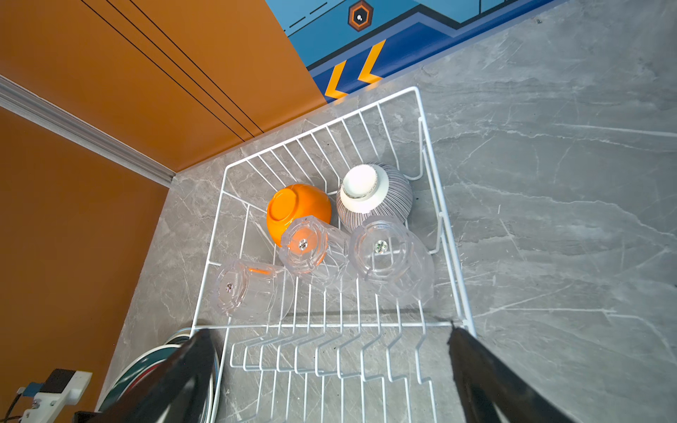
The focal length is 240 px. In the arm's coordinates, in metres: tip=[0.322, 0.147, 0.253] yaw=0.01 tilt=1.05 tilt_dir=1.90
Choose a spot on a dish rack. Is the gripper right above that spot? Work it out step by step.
Dish rack: at (349, 347)
Spot straight below the gripper: (424, 340)
Gap right in the picture: about -0.100 m
Gap up in the picture: about -0.006 m
Picture right, in the arm's axes = (cos(yaw), sin(yaw)) = (cos(0.01), sin(0.01)) = (1.000, 0.010)
Picture up, in the arm's axes = (-sin(yaw), cos(yaw)) = (-0.010, 1.000)
Move = gap right * picture right + gap up * picture up = -0.100 * (1.000, 0.010) + (-0.006) * (-0.010, 1.000) = (-0.100, -0.007) m
Goal = tip + move = (0.322, 0.147) + (-0.100, -0.007) = (0.222, 0.140) m
Distance to move = sqrt((-0.100)^2 + (-0.007)^2) = 0.100 m
Lined up (within 0.02 m)? 0.100 >= 0.02, so no
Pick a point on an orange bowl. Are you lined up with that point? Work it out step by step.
Orange bowl: at (299, 200)
Spot straight below the gripper: (424, 340)
Gap right in the picture: about -0.136 m
Gap up in the picture: about 0.178 m
Picture right, in the arm's axes = (cos(yaw), sin(yaw)) = (cos(0.01), sin(0.01)) = (1.000, 0.010)
Picture up, in the arm's axes = (-sin(yaw), cos(yaw)) = (-0.010, 1.000)
Move = gap right * picture right + gap up * picture up = -0.136 * (1.000, 0.010) + 0.178 * (-0.010, 1.000) = (-0.138, 0.177) m
Goal = tip + move = (0.322, 0.147) + (-0.138, 0.177) = (0.184, 0.324) m
Distance to move = sqrt((-0.138)^2 + 0.177^2) = 0.224 m
Lined up (within 0.02 m)? 0.224 >= 0.02, so no
